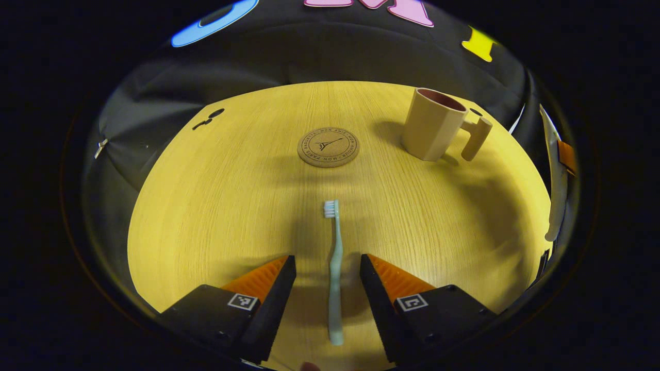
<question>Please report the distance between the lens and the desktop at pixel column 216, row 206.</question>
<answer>Roughly 17.7 cm.</answer>
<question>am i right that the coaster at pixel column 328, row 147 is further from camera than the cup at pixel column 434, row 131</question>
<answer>Yes.</answer>
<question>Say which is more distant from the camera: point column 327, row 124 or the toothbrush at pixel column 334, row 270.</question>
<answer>Point column 327, row 124.</answer>
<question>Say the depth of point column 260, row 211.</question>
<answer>Roughly 17.5 cm.</answer>
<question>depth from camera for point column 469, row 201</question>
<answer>Roughly 17.2 cm.</answer>
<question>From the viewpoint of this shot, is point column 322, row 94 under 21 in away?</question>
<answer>Yes.</answer>
